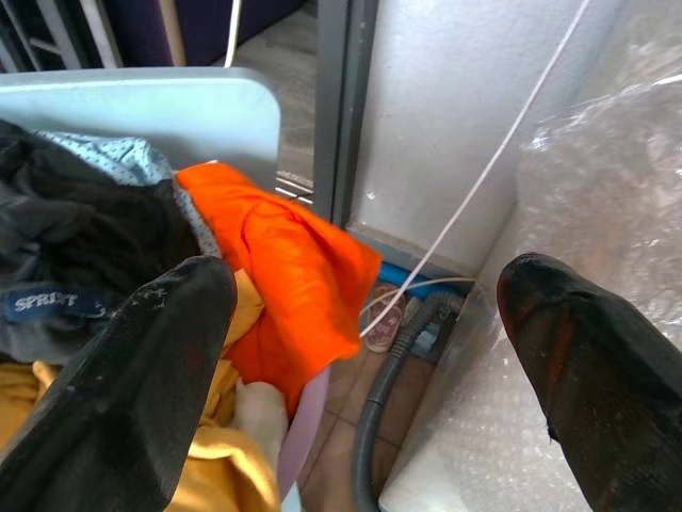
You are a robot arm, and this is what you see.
Quick one: depth of the point at (198, 84)? Use a full sentence.

The z-distance from the camera to the point at (198, 84) is 367 mm.

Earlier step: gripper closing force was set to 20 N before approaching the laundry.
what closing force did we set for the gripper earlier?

The gripper closing force was set to 20 N.

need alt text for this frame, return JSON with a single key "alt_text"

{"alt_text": "Two dark gripper fingers in front of a pile of clothes, with a ribbed hose on a tiled floor and bubble wrap to the right."}

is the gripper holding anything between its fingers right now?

No, the space between the fingers is empty.

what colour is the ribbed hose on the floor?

dark grey

